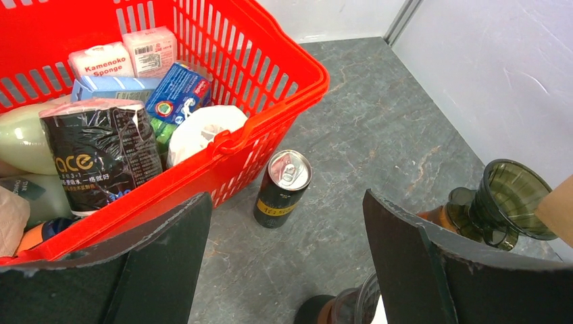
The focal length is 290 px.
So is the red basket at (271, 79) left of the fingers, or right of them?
left

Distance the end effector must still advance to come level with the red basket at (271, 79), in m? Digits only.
0.235

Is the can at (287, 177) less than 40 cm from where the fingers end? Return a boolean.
True

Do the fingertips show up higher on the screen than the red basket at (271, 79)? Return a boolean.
False

